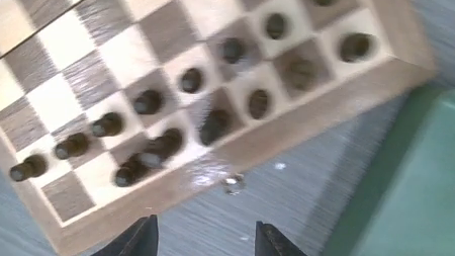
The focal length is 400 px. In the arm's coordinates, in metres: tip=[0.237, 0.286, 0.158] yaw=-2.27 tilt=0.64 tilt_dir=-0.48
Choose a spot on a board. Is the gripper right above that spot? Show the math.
Board: pixel (54, 32)
Where the gripper would land: (236, 168)
Gap right in the image ≈ -0.117 m
Gap up in the image ≈ 0.087 m
Image right, in the arm's axes = (cos(yaw), sin(yaw)) = (cos(-2.27), sin(-2.27)) = (-0.644, -0.765)
Image up, in the arm's axes = (-sin(yaw), cos(yaw)) = (0.765, -0.644)
Move = gap right * image right + gap up * image up = -0.117 * (-0.644, -0.765) + 0.087 * (0.765, -0.644) = (0.142, 0.033) m
New position = tip + move = (0.237, 0.286) + (0.142, 0.033) = (0.379, 0.319) m
Distance to move = sqrt(0.142^2 + 0.033^2) = 0.146 m
Lined up (within 0.02 m)? 0.146 >= 0.02, so no
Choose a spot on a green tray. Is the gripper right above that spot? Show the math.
Green tray: pixel (440, 204)
Where the gripper would land: (236, 168)
Gap right in the image ≈ 0.141 m
Gap up in the image ≈ -0.025 m
Image right, in the arm's axes = (cos(yaw), sin(yaw)) = (cos(-2.27), sin(-2.27)) = (-0.644, -0.765)
Image up, in the arm's axes = (-sin(yaw), cos(yaw)) = (0.765, -0.644)
Move = gap right * image right + gap up * image up = 0.141 * (-0.644, -0.765) + (-0.025) * (0.765, -0.644) = (-0.110, -0.092) m
New position = tip + move = (0.237, 0.286) + (-0.110, -0.092) = (0.127, 0.194) m
Distance to move = sqrt((-0.110)^2 + (-0.092)^2) = 0.143 m
Lined up (within 0.02 m)? 0.143 >= 0.02, so no
